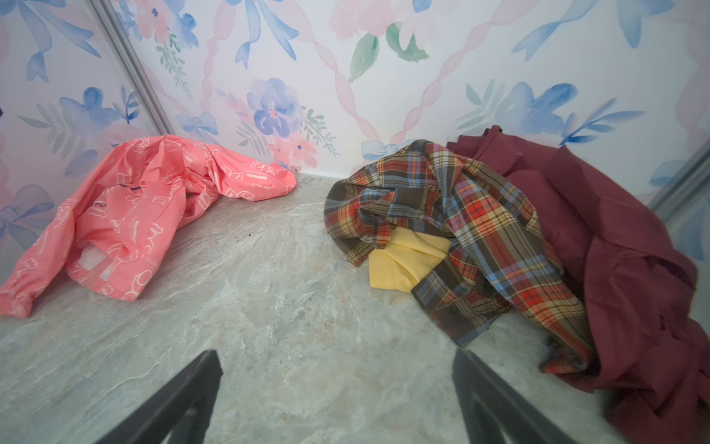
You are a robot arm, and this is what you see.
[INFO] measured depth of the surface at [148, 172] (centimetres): 54.2
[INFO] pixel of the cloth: [153, 215]
